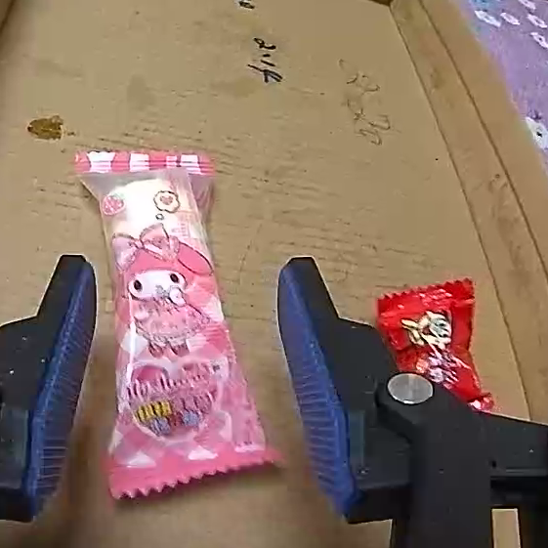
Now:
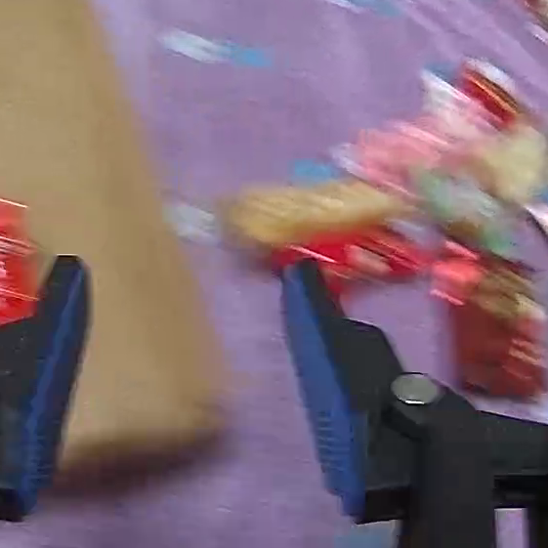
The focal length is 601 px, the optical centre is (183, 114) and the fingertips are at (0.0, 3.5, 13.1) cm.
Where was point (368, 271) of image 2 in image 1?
out of view
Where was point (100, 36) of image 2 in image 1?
[512, 111]
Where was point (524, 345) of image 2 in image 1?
out of view
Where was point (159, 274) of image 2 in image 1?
out of view
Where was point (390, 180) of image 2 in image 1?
out of view
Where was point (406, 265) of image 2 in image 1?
out of view
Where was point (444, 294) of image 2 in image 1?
out of view
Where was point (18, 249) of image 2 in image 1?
[474, 346]
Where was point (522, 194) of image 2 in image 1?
out of view
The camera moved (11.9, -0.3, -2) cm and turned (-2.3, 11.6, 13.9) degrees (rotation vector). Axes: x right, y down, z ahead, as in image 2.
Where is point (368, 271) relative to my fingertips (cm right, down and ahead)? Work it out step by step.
Same point in image 1: out of view, so can't triangulate
Depth by eye: about 22.9 cm
Right of the camera: about 7.5 cm
Down from the camera: about 6.3 cm
Offset = (right, down, depth) - fingertips = (7.5, 6.3, 22.9) - (0.0, 3.5, 13.1) = (7.5, 2.8, 9.8) cm
Would the fingertips close on that exact spot? no
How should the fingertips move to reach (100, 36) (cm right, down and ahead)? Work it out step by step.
Same point in image 1: (512, 111)
Lens distortion: too large to triangulate
Depth by eye: about 26.2 cm
Right of the camera = (x - centre x) * depth / focal length = (100 - 183) * 26.2 / 601 = -3.6 cm
Down from the camera = (y - centre y) * depth / focal length = (36 - 114) * 26.2 / 601 = -3.4 cm
Offset = (right, down, depth) - fingertips = (-3.6, -3.4, 26.2) - (0.0, 3.5, 13.1) = (-3.6, -6.9, 13.1) cm
Would the fingertips close on that exact spot? no
